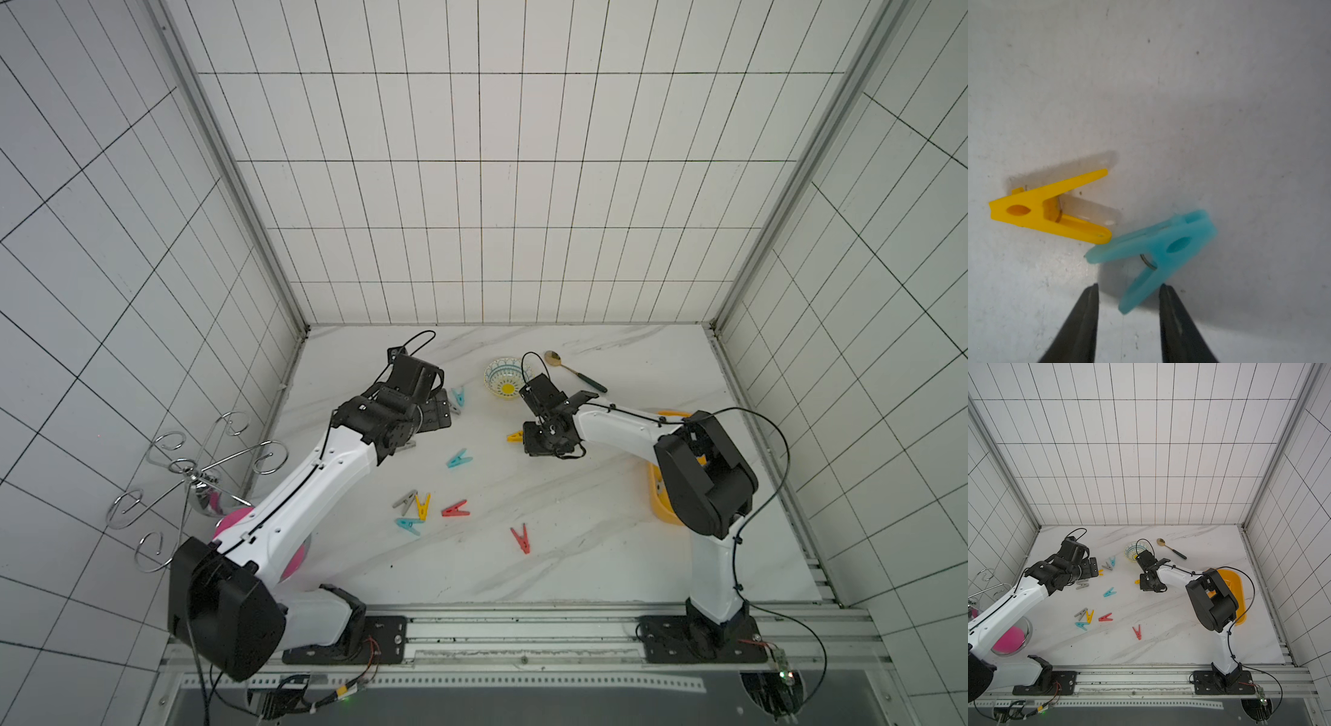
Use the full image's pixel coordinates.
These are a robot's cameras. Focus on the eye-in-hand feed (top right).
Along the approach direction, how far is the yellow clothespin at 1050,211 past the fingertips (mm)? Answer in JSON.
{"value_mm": 13}
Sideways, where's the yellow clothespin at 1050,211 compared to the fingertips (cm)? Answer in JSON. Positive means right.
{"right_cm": -3.7}
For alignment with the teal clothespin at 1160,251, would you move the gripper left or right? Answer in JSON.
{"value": "right"}
